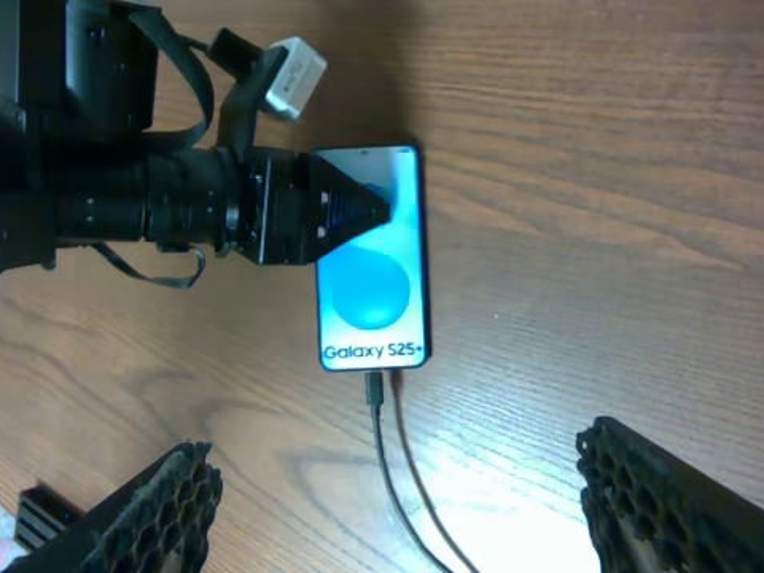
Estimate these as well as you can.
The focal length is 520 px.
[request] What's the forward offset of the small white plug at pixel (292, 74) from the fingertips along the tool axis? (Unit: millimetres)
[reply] About 247 millimetres.
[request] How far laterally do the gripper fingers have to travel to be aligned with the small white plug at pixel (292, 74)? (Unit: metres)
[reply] Left: 0.05 metres.
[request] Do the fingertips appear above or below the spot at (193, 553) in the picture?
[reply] Above.
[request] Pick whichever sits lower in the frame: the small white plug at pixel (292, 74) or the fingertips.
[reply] The fingertips.
